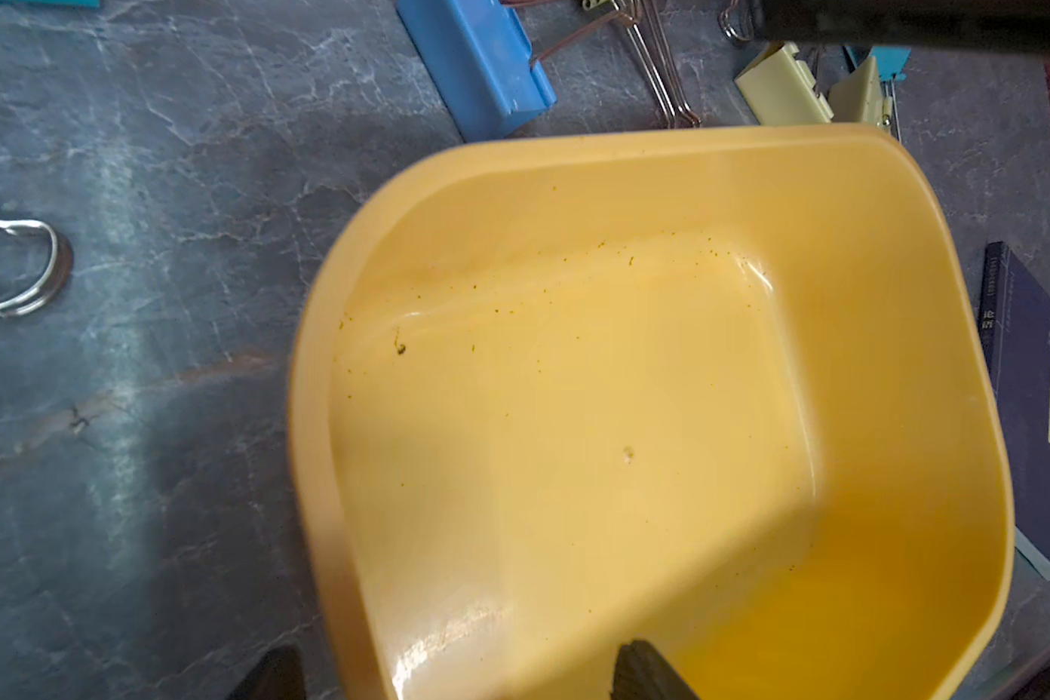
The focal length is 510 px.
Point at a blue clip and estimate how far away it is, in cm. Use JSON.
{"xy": [467, 33], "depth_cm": 15.1}
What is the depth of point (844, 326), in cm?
21.5
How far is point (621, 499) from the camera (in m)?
0.185
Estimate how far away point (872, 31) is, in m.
0.123
